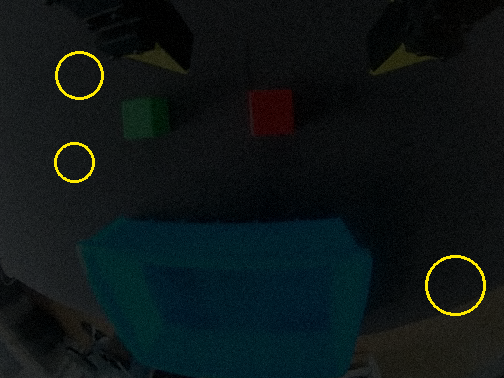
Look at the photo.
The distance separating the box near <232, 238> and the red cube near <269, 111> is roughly 9.7 cm.
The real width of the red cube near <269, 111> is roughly 3.1 cm.
